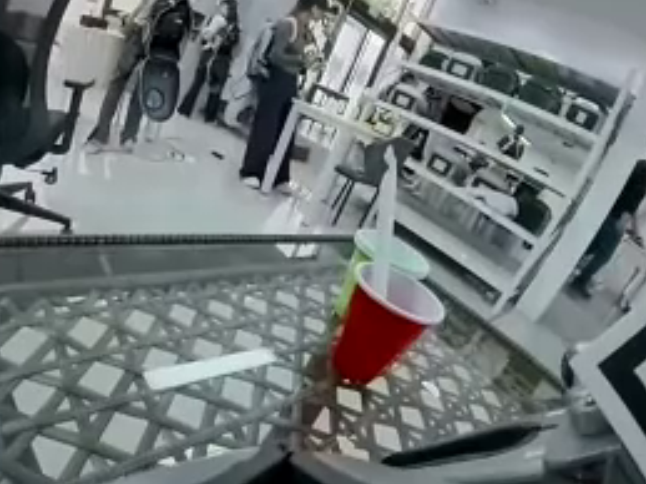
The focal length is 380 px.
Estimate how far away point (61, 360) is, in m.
0.213
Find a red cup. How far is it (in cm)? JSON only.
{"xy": [377, 325], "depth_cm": 26.0}
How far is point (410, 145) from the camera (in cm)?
259.7
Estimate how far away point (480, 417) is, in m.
0.320
